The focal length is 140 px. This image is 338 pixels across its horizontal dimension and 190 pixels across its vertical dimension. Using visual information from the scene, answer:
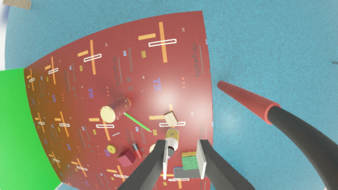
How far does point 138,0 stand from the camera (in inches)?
45.58

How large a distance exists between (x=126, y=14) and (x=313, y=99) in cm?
257.7

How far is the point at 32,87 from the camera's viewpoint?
22.28 inches

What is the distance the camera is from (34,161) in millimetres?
554

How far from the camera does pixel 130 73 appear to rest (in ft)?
1.55

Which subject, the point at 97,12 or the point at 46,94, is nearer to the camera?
the point at 46,94

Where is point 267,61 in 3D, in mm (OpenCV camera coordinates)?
(1027, -350, 1132)

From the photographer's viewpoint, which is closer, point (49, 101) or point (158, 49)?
point (158, 49)

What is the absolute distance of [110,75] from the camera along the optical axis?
0.48 metres

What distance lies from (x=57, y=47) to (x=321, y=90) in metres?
3.80

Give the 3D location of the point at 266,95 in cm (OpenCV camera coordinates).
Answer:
(104.5, 0.3, 120.3)

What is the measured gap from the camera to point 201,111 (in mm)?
472

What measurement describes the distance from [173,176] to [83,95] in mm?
540

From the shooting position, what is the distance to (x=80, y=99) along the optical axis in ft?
1.72

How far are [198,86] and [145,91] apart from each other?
0.18 meters

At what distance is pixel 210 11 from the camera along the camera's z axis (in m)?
1.11

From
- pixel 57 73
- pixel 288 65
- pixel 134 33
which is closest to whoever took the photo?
pixel 134 33
